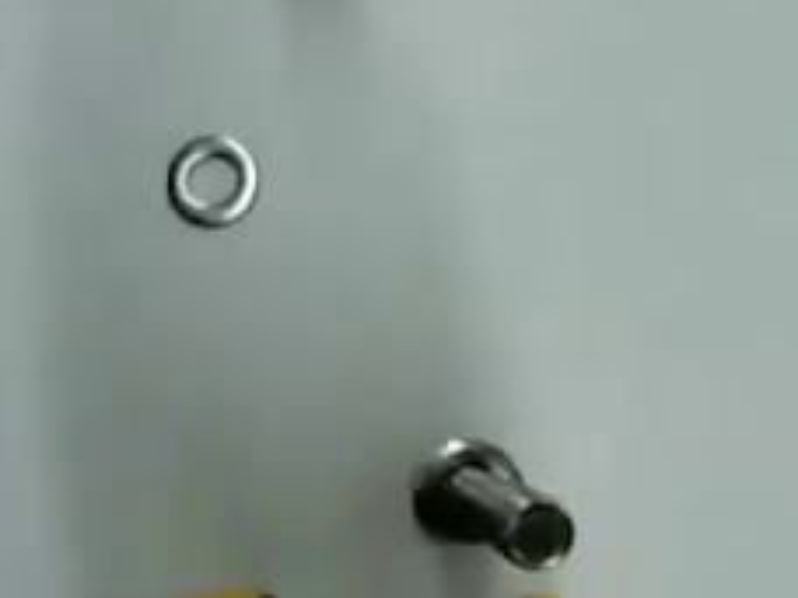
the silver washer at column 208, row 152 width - 0.019 m.
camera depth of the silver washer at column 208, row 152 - 0.149 m.
